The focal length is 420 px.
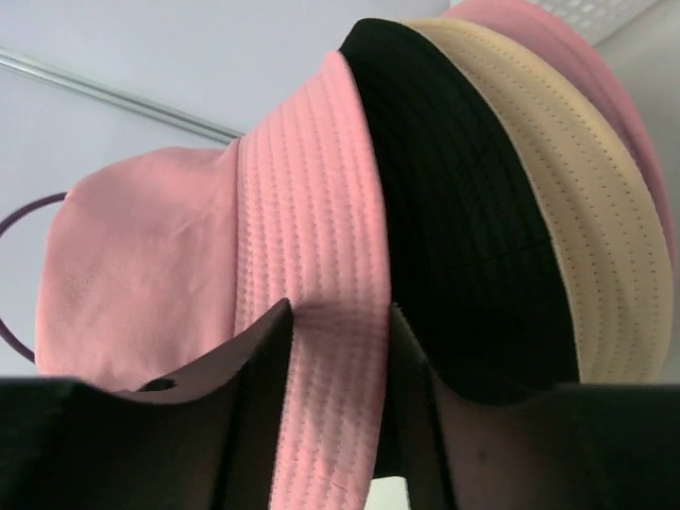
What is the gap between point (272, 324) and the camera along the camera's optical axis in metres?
0.12

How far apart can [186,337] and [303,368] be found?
0.05 metres

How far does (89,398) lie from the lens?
0.122 ft

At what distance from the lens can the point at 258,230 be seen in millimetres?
151

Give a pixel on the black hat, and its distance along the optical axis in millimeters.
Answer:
[457, 244], 132 millimeters

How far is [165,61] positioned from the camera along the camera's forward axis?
30.97 inches

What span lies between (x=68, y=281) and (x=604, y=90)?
0.715 ft

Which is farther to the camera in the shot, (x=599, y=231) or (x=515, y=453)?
(x=599, y=231)

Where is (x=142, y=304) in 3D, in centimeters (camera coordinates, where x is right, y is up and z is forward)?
(-7.4, -1.9, 15.4)

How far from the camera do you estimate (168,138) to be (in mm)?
948

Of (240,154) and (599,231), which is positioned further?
(240,154)

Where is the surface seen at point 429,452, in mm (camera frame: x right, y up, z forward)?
(16, -37, 76)

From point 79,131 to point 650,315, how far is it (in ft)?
3.34

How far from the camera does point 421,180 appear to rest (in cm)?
14.2

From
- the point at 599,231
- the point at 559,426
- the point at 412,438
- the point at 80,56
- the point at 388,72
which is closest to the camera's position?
the point at 559,426

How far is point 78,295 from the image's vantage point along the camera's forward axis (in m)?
0.16

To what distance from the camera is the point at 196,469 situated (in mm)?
60

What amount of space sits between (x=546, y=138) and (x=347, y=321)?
0.317 feet
